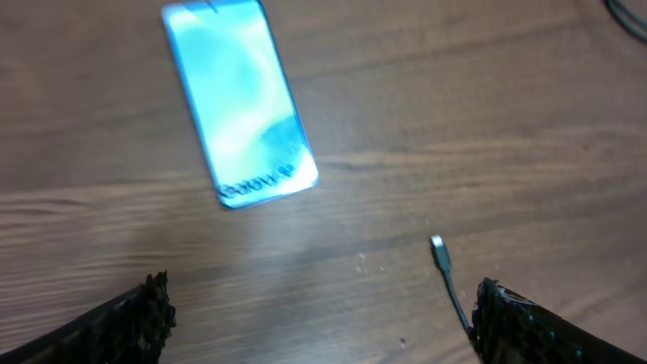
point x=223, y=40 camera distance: 24.8 centimetres.
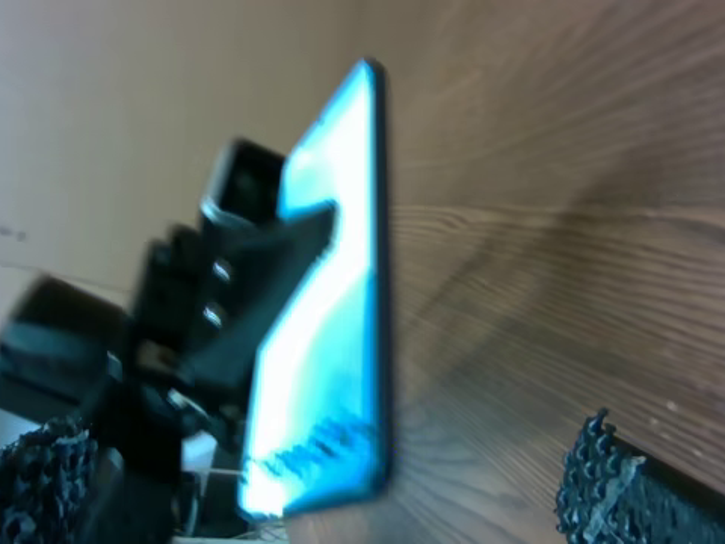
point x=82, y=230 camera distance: 76.7 centimetres.
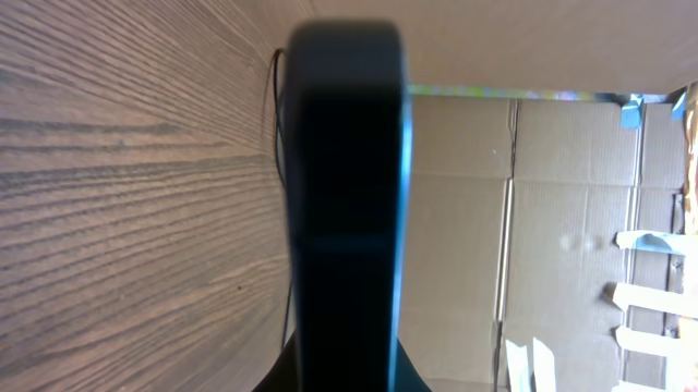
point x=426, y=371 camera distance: 97.7 centimetres.
